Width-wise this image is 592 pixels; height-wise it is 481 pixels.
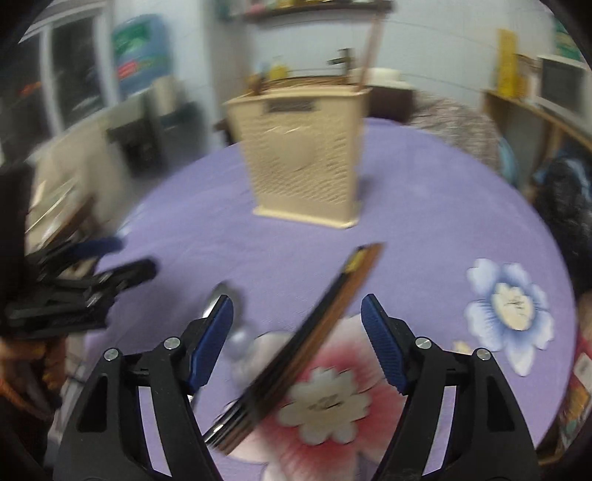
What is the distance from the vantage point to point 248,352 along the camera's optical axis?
0.168 m

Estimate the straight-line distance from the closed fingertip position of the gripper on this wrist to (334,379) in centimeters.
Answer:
7.6

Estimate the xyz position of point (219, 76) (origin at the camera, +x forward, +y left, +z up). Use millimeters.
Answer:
(807, 356, 746)

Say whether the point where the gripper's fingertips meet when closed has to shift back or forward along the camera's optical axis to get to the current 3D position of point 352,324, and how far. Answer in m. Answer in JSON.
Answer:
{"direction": "forward", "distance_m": 0.049}

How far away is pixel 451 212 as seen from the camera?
0.266m

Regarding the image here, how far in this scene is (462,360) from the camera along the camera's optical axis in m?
0.061

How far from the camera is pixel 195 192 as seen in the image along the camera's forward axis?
1.220ft

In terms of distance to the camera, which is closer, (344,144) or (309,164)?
(344,144)

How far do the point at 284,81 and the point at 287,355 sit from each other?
86.1 centimetres

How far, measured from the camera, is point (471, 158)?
1.248 feet

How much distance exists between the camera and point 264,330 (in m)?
0.183

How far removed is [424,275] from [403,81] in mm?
692

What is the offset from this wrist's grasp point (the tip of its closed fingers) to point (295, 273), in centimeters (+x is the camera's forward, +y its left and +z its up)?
(9.6, 0.2, 0.2)

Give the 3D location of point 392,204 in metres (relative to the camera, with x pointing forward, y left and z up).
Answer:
(0.291, -0.132, 0.047)

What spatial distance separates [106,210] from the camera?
837mm

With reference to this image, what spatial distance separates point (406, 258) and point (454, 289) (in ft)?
0.208

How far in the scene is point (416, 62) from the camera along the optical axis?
2.465 feet

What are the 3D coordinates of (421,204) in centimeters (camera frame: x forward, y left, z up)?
(28.4, -17.5, 4.8)

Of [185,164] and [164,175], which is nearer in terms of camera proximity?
[164,175]

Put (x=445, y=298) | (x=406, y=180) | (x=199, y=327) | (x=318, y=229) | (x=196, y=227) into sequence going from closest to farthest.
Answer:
(x=199, y=327)
(x=445, y=298)
(x=318, y=229)
(x=196, y=227)
(x=406, y=180)

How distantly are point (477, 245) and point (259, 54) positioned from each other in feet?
4.374

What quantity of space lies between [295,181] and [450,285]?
200 millimetres

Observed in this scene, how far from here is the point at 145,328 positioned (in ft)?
0.607

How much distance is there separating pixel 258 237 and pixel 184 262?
0.097m

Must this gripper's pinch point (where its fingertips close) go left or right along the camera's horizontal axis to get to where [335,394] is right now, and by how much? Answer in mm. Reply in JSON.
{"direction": "right", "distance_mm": 27}

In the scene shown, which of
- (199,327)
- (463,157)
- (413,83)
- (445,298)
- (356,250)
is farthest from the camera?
(413,83)
